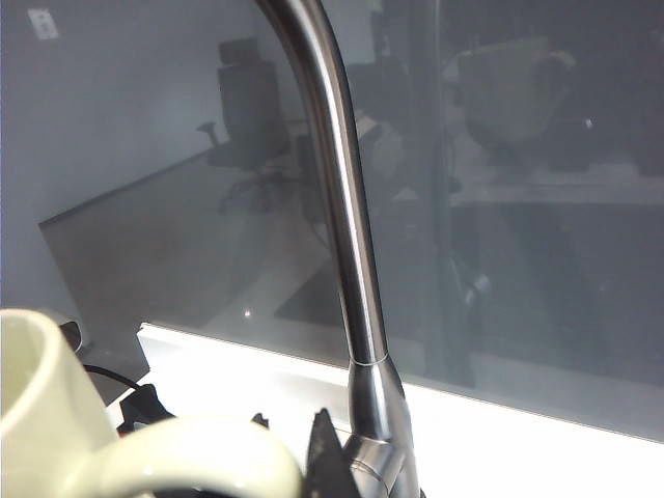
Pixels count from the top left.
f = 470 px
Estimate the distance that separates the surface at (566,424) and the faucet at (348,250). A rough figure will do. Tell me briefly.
About 206 millimetres, straight-line.
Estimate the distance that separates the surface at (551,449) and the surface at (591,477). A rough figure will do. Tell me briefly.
About 31 millimetres, straight-line.
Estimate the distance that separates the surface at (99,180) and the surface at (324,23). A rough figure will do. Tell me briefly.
About 343 millimetres, straight-line.
